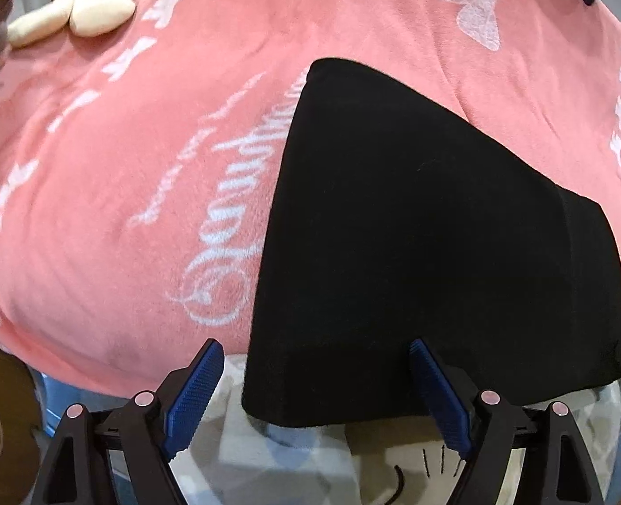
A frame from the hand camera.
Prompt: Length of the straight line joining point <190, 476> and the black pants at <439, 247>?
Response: Just about 6.9 inches.

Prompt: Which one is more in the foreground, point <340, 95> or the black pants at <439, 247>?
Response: It's the black pants at <439, 247>.

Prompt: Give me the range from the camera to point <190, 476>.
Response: Estimated at 3.7 inches.

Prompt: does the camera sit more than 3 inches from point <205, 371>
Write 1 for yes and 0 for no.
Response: 1

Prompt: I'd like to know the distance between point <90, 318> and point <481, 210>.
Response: Roughly 11.6 inches.

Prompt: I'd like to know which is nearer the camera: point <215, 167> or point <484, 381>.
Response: Point <484, 381>, it seems.

